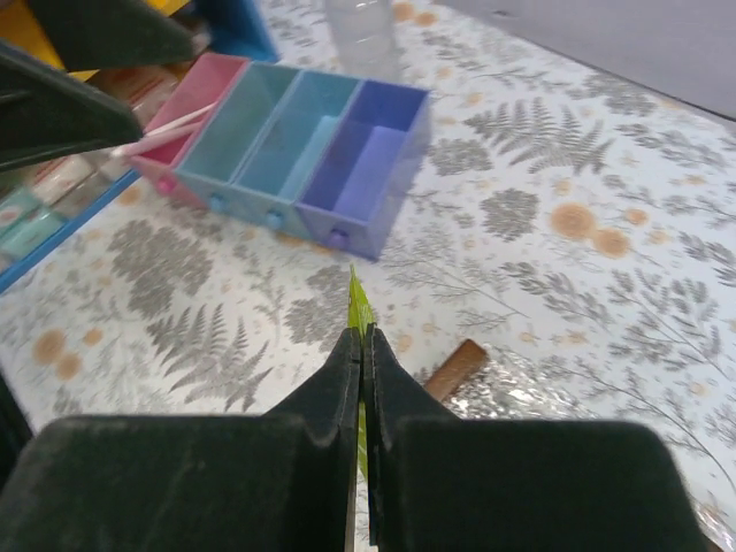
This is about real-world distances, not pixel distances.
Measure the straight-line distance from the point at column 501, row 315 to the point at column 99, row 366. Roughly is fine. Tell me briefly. Somewhere around 0.42 m.
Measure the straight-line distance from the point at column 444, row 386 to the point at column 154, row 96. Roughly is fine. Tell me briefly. Somewhere around 0.49 m.
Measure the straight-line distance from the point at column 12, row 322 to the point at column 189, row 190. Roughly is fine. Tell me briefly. Somewhere around 0.27 m.
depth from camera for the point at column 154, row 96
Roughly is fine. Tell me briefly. 0.54 m from the camera.
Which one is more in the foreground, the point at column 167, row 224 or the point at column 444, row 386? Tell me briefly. The nearer one is the point at column 444, row 386.
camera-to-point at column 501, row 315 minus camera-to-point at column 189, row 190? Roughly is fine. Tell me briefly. Something like -0.08 m.
